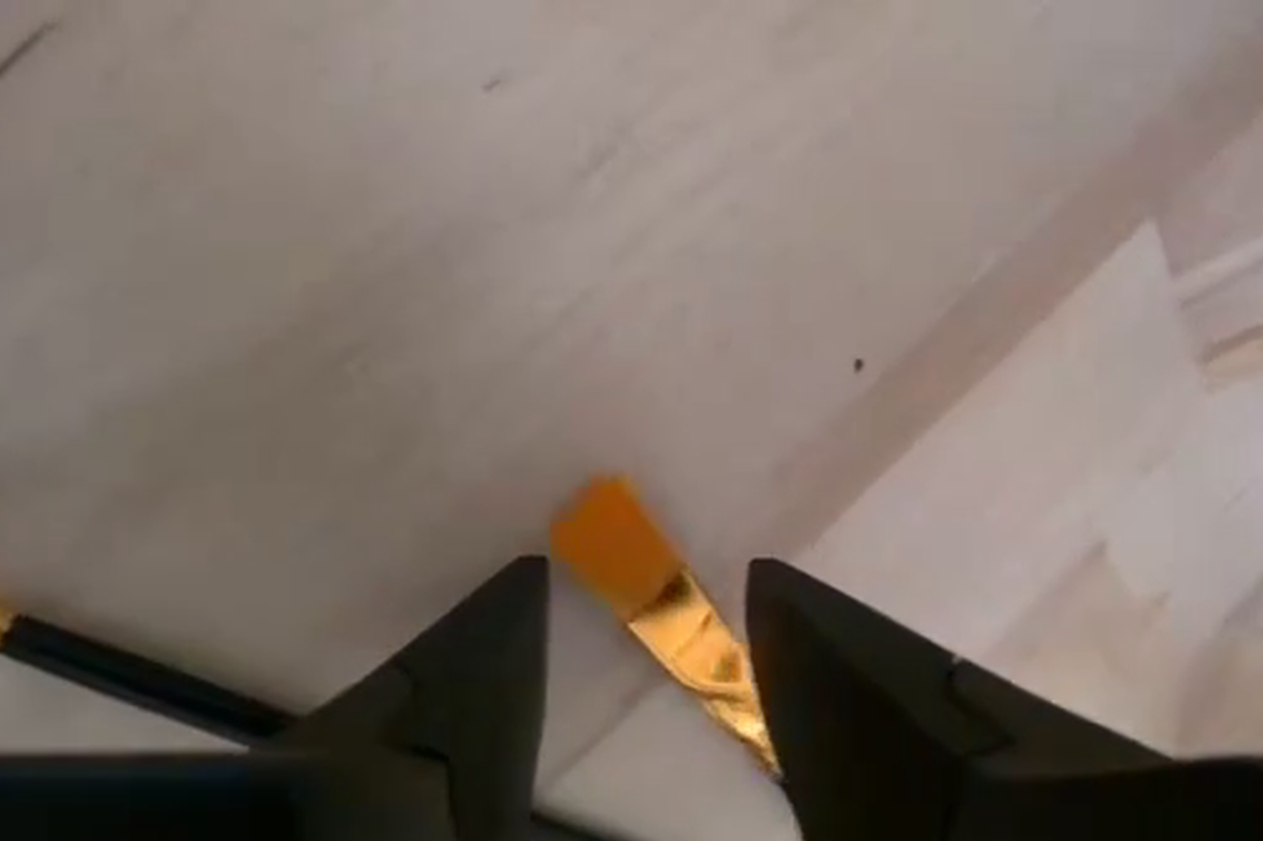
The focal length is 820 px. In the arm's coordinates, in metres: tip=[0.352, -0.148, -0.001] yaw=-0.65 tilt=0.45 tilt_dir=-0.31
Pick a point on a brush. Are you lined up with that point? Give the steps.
Brush: at (651, 601)
Spot straight below the gripper: (638, 591)
Gap right in the image ≈ 0.001 m
Gap up in the image ≈ -0.002 m
Image right, in the arm's axes = (cos(yaw), sin(yaw)) = (cos(-0.65), sin(-0.65)) = (0.796, -0.605)
Image up, in the arm's axes = (-sin(yaw), cos(yaw)) = (0.605, 0.796)
Move = gap right * image right + gap up * image up = 0.001 * (0.796, -0.605) + (-0.002) * (0.605, 0.796) = (0.000, -0.002) m
New position = tip + move = (0.352, -0.148) + (0.000, -0.002) = (0.352, -0.150) m
Length of the move = sqrt(0.000^2 + (-0.002)^2) = 0.002 m
Lined up (within 0.02 m)? 0.002 < 0.02, so yes
